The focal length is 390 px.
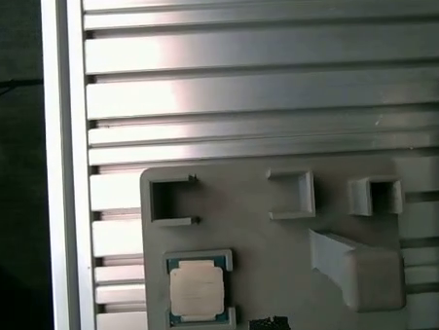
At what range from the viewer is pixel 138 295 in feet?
1.091

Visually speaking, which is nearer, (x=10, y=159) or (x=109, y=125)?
(x=109, y=125)

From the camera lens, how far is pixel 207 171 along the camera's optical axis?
1.091 feet

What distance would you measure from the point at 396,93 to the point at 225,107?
0.152 meters

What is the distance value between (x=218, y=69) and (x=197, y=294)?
0.193 metres

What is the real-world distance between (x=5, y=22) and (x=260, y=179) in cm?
126.3

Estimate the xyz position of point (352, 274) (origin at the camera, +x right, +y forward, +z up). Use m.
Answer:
(0.065, 0.184, -0.054)

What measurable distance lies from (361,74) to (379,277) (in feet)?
0.693

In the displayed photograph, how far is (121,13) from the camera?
1.164 feet

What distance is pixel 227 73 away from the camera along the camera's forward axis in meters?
0.346

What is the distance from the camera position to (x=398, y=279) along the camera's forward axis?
18.1cm

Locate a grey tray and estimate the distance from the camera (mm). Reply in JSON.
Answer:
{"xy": [258, 239], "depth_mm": 324}

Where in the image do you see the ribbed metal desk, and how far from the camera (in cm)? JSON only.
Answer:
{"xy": [258, 73], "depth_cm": 34.5}

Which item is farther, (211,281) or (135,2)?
(135,2)

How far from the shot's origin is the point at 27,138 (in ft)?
4.074

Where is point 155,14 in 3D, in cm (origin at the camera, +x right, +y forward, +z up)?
(-5.6, 35.3, 13.3)

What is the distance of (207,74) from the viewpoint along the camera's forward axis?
34.6 cm

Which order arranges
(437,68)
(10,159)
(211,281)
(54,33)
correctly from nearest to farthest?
(211,281), (437,68), (54,33), (10,159)

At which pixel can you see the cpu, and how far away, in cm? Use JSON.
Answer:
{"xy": [197, 288], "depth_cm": 30.8}

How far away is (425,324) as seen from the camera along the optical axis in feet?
1.034
